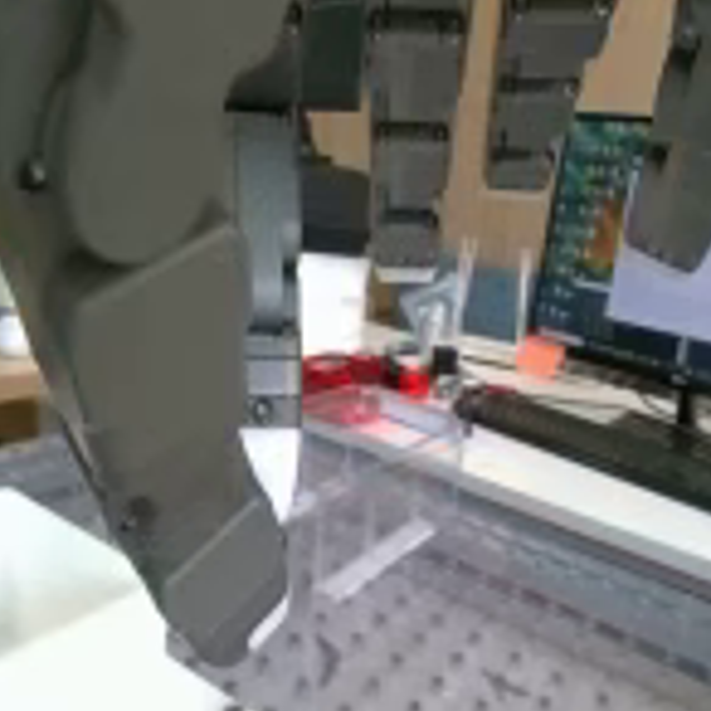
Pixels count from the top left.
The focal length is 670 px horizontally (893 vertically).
Question: Say the depth of the spot at pixel (484, 299). A rough figure will do. Answer in a sentence.
Answer: The photo places the spot at pixel (484, 299) at a depth of 2.79 m.

Question: Say the depth of the spot at pixel (674, 328). A rough figure will do. Answer in a sentence.
Answer: The photo places the spot at pixel (674, 328) at a depth of 1.06 m.

Question: Say the depth of the spot at pixel (309, 689). A rough figure will do. Answer in a sentence.
Answer: The photo places the spot at pixel (309, 689) at a depth of 0.32 m.

Question: Say the depth of the spot at pixel (616, 275). A rough figure will do. Answer in a sentence.
Answer: The photo places the spot at pixel (616, 275) at a depth of 1.13 m.

